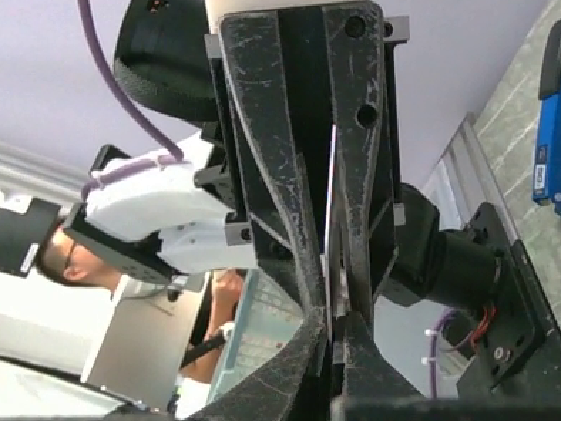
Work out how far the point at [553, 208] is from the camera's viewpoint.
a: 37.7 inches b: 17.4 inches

b

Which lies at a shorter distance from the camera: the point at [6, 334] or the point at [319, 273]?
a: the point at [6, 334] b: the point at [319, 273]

b

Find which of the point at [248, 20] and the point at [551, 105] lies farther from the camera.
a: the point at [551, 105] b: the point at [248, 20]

a

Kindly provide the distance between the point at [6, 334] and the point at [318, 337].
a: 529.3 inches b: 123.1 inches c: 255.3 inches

b

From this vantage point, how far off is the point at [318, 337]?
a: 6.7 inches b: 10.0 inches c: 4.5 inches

c

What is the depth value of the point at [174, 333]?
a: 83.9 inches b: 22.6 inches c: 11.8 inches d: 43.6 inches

d

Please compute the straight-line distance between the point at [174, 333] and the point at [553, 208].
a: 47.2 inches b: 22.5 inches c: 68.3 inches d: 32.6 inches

d

